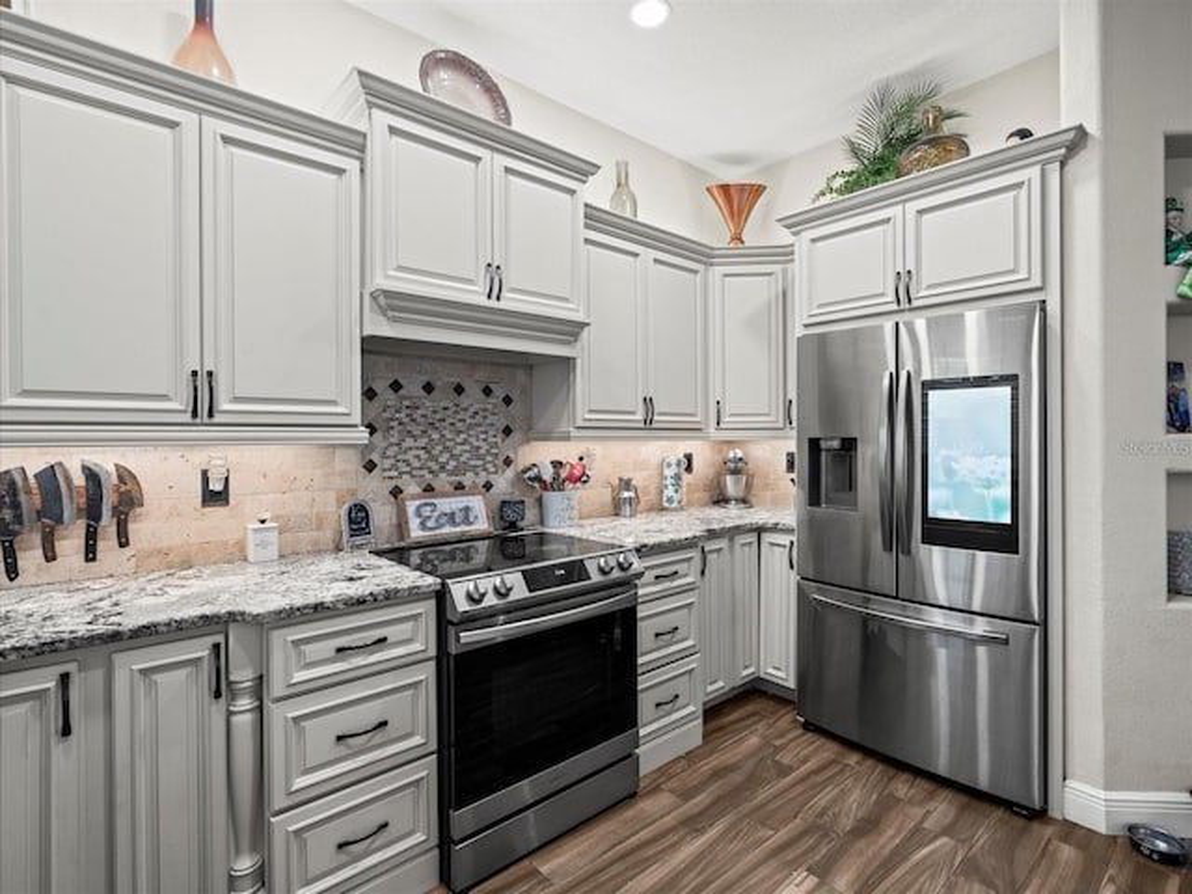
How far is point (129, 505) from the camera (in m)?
1.964
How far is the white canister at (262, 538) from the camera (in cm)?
217.2
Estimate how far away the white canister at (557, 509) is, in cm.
307.2
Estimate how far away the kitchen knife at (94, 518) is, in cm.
190.7
